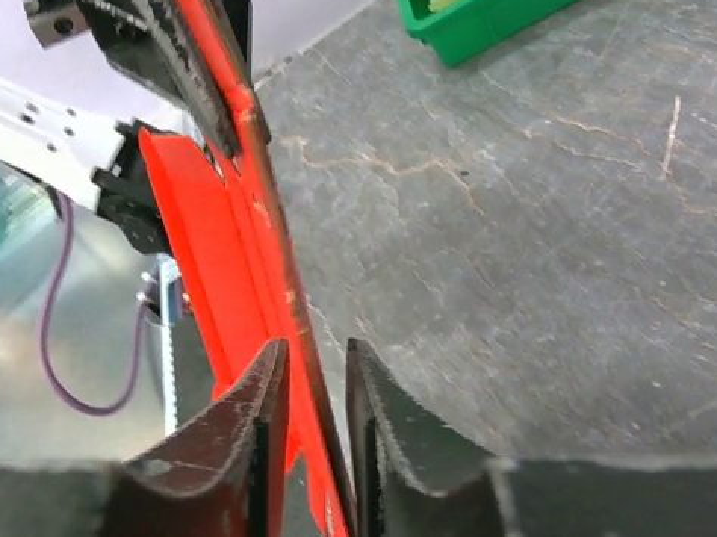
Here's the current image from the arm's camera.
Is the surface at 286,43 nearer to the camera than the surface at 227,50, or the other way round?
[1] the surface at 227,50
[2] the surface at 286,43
[1] the surface at 227,50
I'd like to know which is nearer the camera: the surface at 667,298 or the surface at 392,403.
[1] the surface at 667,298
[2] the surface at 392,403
[2] the surface at 392,403
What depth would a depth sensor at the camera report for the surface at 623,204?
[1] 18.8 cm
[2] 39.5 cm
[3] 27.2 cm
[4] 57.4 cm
[2] 39.5 cm
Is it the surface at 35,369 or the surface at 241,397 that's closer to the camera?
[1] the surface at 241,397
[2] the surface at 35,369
[1] the surface at 241,397
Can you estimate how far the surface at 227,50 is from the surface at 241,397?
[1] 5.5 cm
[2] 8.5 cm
[2] 8.5 cm
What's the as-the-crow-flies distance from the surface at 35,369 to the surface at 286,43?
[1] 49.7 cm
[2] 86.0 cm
[1] 49.7 cm
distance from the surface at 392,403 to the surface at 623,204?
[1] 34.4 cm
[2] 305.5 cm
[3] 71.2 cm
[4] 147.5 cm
[1] 34.4 cm
